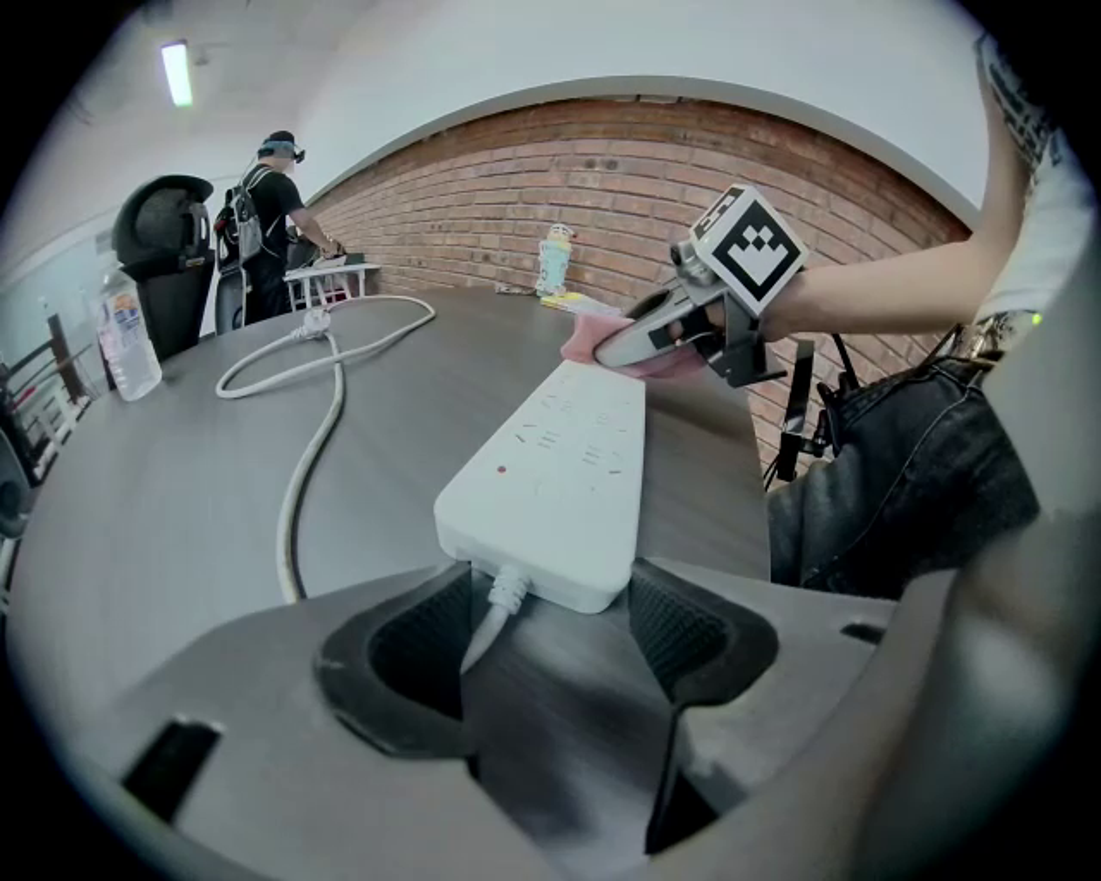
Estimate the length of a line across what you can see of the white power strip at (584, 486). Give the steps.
Actual size: about 8.1 cm
Edges: (486, 444), (639, 510)
Apparent size = sqrt((639 - 486)^2 + (510 - 444)^2) = 167 px
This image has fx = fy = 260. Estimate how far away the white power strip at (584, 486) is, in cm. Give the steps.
Distance = focal length * actual size / apparent size = 260 * 8.1 / 167 = 12.6 cm
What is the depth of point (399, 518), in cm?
11.9
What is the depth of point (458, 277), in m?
1.052
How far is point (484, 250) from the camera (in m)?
0.916
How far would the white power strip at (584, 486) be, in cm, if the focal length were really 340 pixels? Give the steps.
Distance = focal length * actual size / apparent size = 340 * 8.1 / 167 = 16.5 cm
